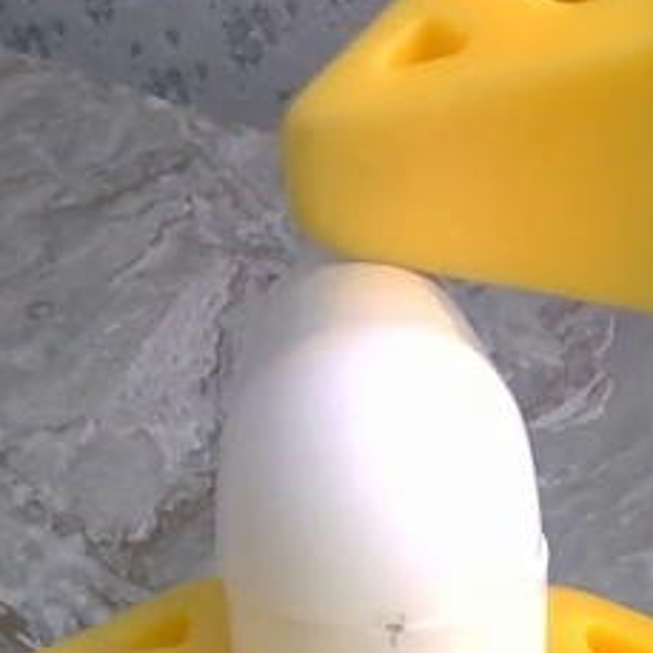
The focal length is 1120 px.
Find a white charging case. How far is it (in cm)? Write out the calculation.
Location: (383, 494)
Endpoints: (226, 593), (546, 593)
Apparent span = 546 − 226 = 320 px
True span ≈ 1.9 cm
Depth = focal length × true span ÷ apparent span = 1120 × 1.9 ÷ 320 = 6.7 cm
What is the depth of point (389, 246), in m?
0.089
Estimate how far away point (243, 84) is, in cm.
81.2
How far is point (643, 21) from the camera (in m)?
0.081
